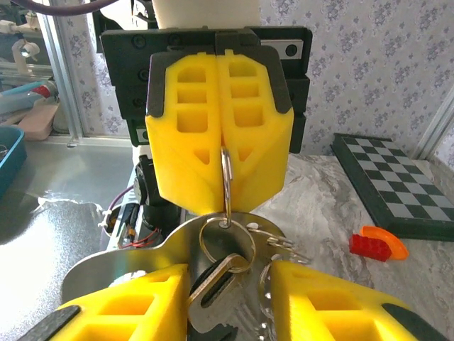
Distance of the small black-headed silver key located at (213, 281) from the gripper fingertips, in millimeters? 15
